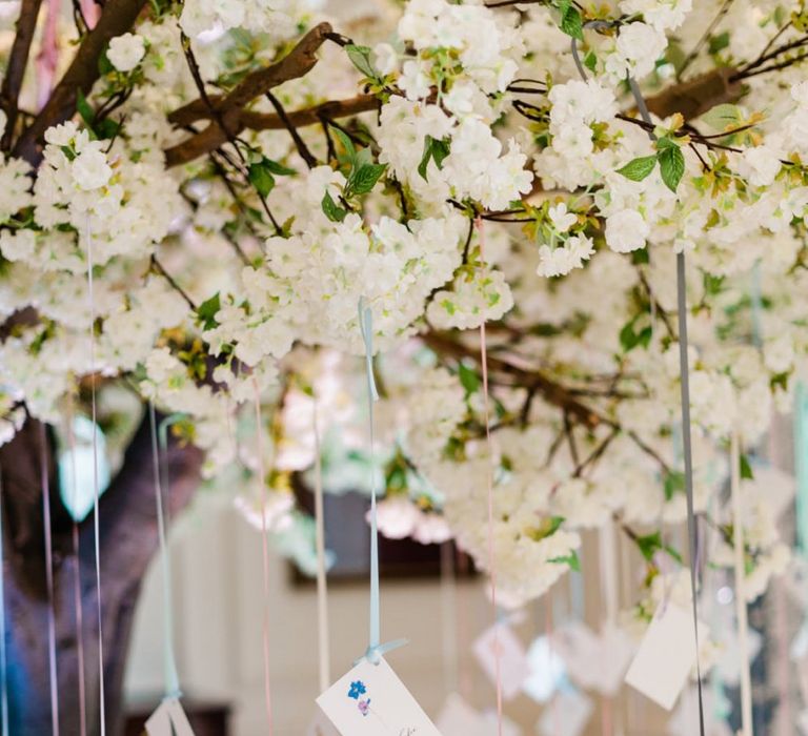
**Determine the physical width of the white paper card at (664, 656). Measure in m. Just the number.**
0.05

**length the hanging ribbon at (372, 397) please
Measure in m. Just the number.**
0.27

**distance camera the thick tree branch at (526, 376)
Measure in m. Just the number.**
1.64

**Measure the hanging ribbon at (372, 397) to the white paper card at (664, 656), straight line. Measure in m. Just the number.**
0.39

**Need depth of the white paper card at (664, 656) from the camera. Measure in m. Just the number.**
1.45

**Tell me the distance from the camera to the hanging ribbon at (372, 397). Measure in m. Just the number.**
1.23

